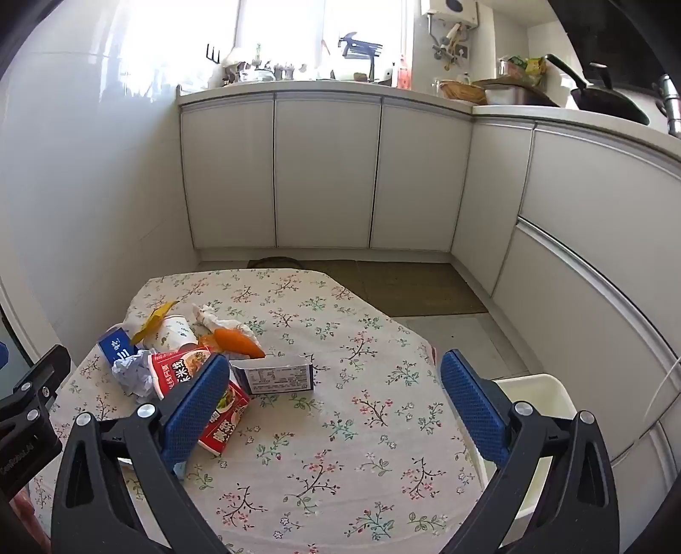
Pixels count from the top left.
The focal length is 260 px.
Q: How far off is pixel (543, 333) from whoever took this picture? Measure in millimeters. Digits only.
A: 564
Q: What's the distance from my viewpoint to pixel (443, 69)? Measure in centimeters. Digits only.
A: 110.3
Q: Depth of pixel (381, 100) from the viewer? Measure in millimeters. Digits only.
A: 806
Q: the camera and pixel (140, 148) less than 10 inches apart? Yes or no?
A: No.
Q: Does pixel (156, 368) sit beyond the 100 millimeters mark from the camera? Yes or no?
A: Yes.
